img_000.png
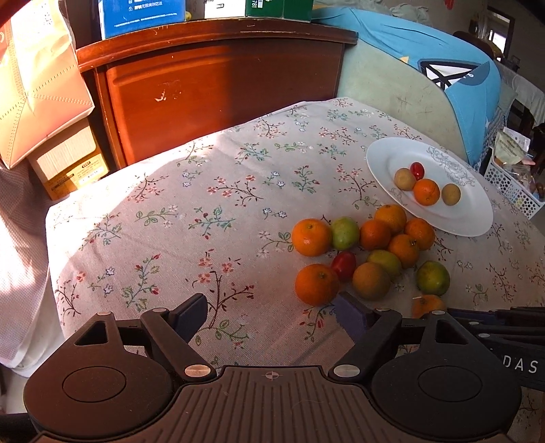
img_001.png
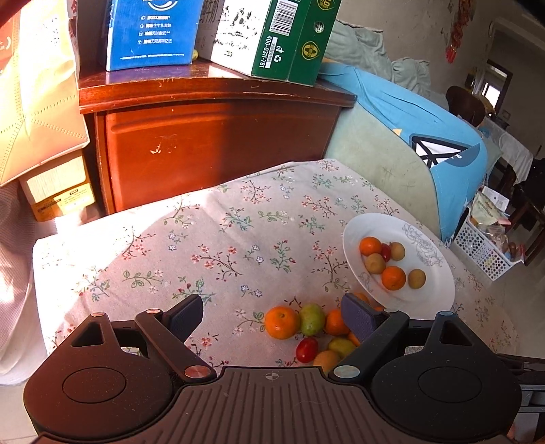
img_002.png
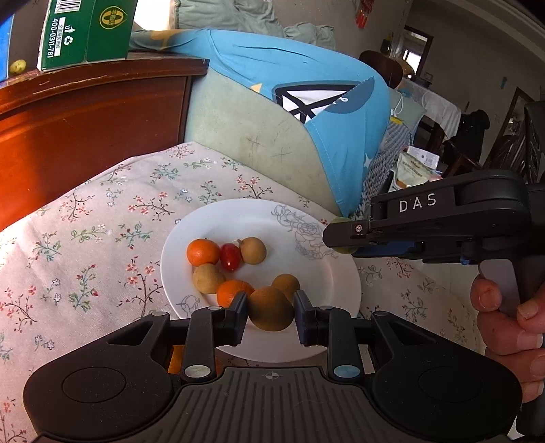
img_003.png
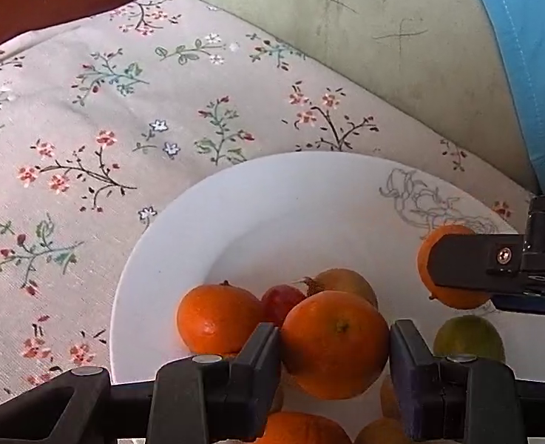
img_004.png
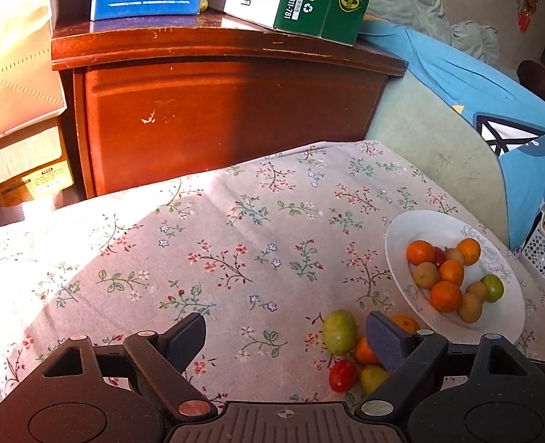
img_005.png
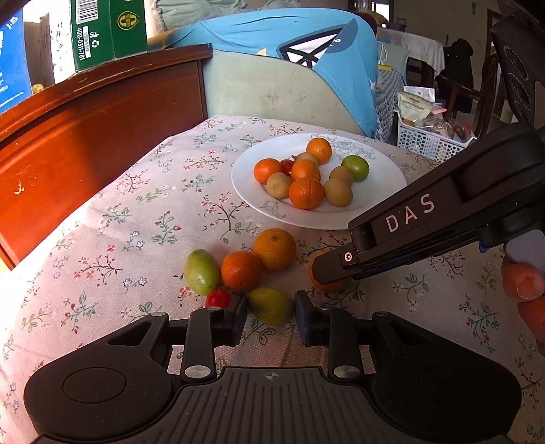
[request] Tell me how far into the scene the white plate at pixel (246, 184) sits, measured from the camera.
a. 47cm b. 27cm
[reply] b. 27cm
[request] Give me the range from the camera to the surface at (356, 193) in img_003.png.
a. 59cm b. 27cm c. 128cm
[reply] b. 27cm
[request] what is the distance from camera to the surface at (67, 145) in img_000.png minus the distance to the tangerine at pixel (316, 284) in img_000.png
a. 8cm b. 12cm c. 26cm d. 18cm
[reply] b. 12cm
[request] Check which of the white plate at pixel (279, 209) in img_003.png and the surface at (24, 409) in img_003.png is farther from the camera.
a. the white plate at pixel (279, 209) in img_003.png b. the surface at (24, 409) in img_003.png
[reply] a. the white plate at pixel (279, 209) in img_003.png
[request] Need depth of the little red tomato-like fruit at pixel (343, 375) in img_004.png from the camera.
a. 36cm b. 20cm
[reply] b. 20cm
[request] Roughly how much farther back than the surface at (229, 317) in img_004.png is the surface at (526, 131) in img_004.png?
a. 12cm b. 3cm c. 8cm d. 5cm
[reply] c. 8cm
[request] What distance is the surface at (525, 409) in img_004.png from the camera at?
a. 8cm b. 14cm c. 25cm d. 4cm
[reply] d. 4cm
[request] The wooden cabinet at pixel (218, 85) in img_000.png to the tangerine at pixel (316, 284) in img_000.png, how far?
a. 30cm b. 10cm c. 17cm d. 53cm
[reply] a. 30cm
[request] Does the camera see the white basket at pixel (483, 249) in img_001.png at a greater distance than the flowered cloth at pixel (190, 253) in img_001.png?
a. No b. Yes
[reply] b. Yes
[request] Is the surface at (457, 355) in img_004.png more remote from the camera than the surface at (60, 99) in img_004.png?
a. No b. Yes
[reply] a. No
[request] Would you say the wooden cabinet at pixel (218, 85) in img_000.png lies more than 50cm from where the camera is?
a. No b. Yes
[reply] a. No
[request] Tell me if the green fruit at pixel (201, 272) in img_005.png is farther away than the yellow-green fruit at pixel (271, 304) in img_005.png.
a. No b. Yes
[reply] b. Yes
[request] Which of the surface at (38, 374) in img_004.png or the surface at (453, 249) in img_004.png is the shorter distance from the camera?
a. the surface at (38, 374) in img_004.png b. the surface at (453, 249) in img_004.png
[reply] a. the surface at (38, 374) in img_004.png
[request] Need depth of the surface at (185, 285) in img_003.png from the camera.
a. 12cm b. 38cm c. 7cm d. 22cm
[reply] d. 22cm
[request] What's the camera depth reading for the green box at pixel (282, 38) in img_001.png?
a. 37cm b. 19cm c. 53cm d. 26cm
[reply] d. 26cm
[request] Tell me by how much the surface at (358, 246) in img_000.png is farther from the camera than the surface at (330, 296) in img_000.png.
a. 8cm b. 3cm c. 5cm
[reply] c. 5cm
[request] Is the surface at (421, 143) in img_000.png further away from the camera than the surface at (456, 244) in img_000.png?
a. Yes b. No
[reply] a. Yes
